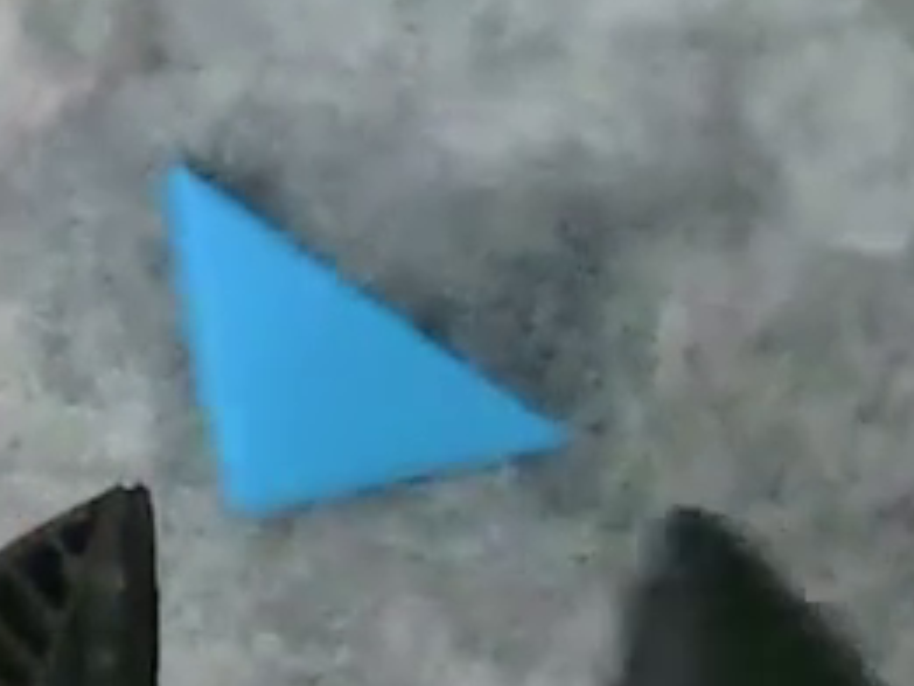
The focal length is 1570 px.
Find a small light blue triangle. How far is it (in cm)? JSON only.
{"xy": [316, 372], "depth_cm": 15.3}
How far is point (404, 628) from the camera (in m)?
0.165
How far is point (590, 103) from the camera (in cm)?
15.9
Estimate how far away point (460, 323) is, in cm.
16.2
